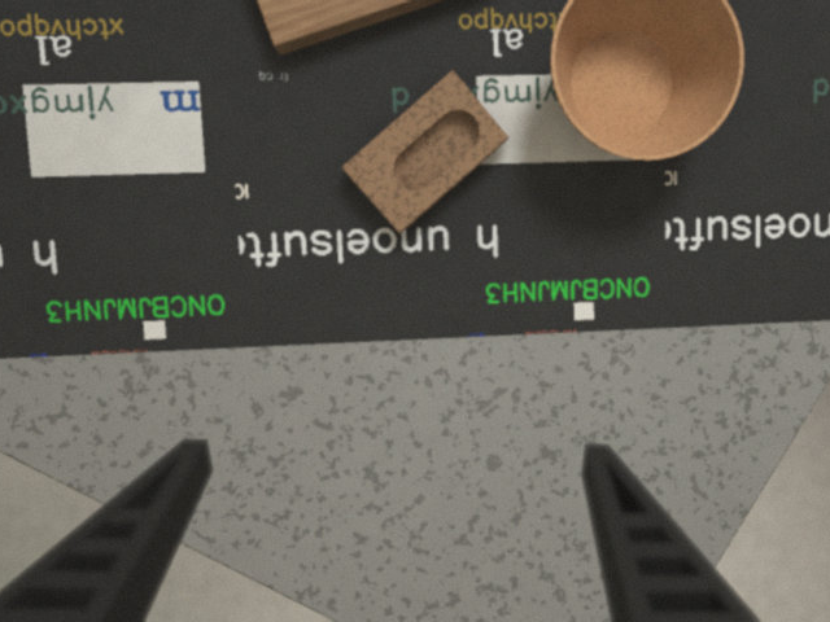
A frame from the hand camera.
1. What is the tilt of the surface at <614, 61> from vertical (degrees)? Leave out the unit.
90
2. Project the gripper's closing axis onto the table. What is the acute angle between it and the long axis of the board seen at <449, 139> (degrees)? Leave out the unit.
42
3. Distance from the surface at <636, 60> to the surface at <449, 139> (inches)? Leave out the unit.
4
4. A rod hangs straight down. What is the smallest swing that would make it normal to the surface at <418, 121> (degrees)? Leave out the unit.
0
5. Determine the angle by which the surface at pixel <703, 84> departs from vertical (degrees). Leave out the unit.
22
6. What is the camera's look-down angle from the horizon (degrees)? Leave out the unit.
85
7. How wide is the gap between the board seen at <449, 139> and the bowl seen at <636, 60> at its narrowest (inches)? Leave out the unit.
1
